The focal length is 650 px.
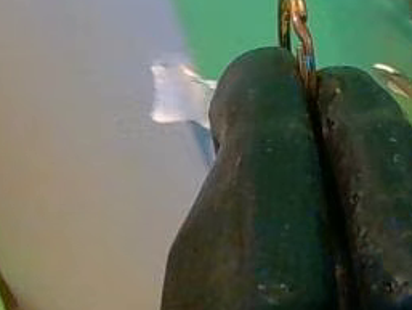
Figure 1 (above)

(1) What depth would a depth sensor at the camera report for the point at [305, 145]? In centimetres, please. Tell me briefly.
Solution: Estimated at 7.3 cm.
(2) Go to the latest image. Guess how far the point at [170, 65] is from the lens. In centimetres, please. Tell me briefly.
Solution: 23.3 cm, roughly.
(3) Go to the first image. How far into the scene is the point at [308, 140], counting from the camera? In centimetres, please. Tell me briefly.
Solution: It's roughly 7.4 cm from the lens.
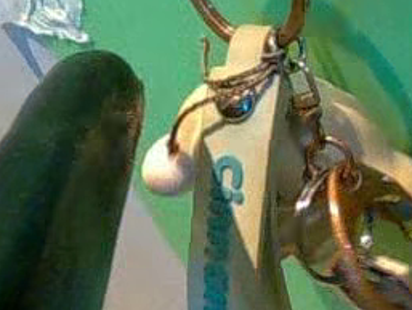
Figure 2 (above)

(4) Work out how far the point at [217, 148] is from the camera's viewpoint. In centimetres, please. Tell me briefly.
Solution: The camera is 10.7 cm from the point at [217, 148].
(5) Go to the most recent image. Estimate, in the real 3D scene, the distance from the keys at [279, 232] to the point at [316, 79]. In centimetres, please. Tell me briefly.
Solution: They're about 2.8 cm apart.
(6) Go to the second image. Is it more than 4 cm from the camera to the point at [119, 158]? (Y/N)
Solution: Y
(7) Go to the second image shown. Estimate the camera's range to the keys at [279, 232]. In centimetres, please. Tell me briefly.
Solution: It's roughly 11.1 cm from the lens.
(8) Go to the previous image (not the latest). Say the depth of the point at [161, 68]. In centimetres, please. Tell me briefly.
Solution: It's roughly 24.0 cm from the lens.
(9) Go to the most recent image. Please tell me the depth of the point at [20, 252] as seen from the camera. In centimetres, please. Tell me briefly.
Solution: I'd estimate 6.5 cm.
